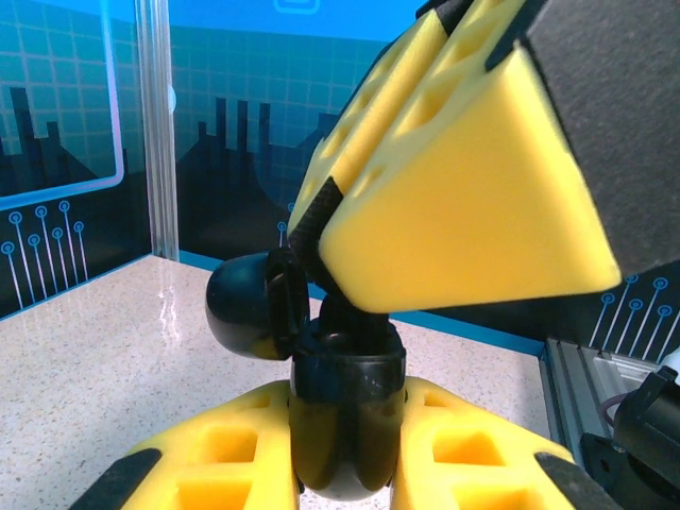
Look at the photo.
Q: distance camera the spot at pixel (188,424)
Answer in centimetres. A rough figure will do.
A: 7 centimetres.
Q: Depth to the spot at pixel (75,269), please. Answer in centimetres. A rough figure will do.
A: 68 centimetres.
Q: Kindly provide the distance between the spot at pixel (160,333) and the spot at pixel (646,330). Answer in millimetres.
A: 695 millimetres.
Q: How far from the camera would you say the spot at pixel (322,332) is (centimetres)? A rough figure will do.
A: 7 centimetres.
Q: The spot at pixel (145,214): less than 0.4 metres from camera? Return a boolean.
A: False
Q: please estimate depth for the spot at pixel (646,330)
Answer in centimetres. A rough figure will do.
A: 60 centimetres.
